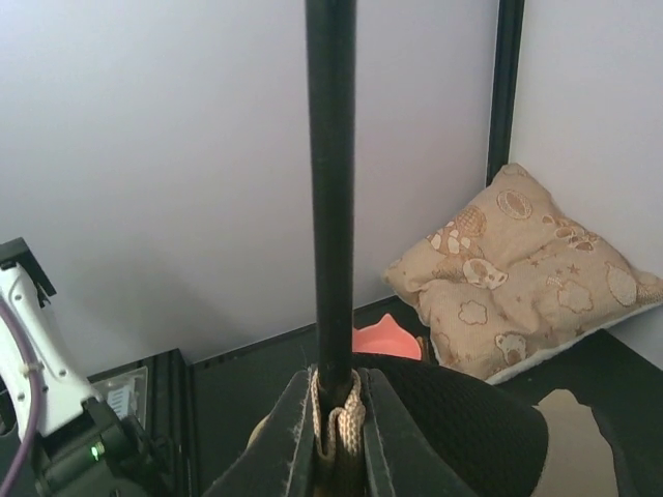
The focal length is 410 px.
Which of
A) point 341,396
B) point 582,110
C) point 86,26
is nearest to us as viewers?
point 341,396

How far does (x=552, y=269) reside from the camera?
0.649 meters

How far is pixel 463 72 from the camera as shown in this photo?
0.732 m

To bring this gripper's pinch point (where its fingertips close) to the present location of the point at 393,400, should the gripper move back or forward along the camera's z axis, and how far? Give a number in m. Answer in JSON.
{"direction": "back", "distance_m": 0.022}

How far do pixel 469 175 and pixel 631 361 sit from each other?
438 mm

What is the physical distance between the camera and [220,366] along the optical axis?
774 mm

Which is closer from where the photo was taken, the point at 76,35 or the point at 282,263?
the point at 76,35

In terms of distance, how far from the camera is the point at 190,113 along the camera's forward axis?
2.020 feet

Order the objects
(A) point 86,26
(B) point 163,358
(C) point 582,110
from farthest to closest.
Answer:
(B) point 163,358 > (C) point 582,110 > (A) point 86,26

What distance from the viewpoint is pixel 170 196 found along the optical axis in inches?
26.32

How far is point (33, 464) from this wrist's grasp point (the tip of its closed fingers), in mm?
361

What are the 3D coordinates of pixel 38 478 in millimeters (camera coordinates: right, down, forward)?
(-230, 183, 320)

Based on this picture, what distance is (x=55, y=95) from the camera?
55.0 cm

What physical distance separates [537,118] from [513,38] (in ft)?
0.475

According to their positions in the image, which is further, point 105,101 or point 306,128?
point 306,128

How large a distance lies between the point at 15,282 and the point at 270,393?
43.1 cm

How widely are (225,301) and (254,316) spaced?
0.242 ft

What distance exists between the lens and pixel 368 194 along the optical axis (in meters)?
0.792

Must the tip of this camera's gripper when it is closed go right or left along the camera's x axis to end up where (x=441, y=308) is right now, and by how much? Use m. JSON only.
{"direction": "right", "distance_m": 0.192}

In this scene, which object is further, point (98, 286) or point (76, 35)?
point (98, 286)

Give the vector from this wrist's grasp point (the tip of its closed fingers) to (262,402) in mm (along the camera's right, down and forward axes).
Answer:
(-113, 226, 592)

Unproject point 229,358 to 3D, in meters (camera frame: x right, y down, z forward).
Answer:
(-0.192, 0.214, 0.794)

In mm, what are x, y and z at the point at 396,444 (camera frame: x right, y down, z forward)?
(10, 29, 59)

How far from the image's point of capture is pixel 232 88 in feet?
2.028

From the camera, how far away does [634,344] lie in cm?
66.7

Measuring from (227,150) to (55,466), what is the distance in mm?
482

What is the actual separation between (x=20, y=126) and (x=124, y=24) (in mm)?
204
